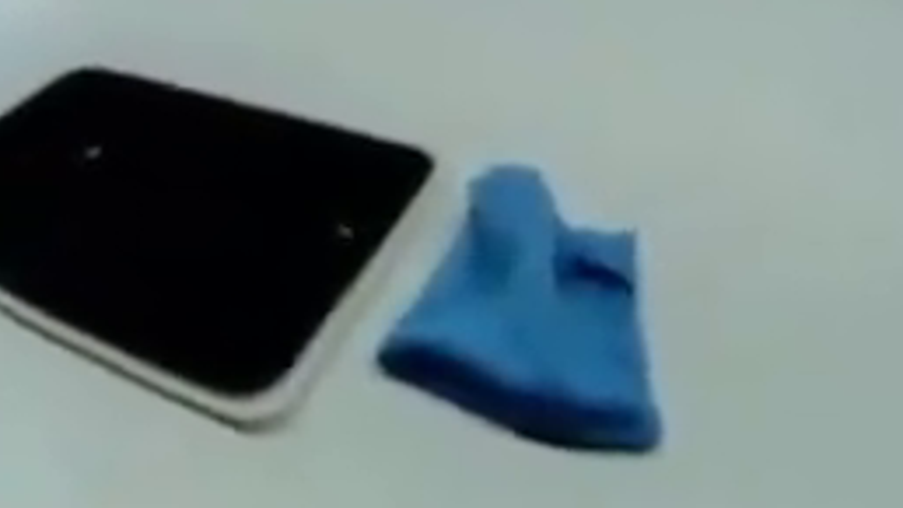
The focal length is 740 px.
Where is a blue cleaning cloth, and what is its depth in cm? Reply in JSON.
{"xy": [523, 331], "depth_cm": 23.5}
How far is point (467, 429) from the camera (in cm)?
22.7
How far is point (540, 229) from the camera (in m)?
0.263
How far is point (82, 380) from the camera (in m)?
0.226
